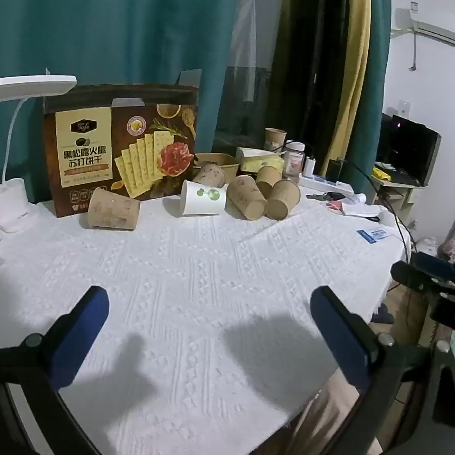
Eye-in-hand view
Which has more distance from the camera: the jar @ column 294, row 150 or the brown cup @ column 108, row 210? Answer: the jar
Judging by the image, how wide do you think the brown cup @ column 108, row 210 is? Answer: 5.9 centimetres
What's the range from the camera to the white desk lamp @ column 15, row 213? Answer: 37.5 centimetres
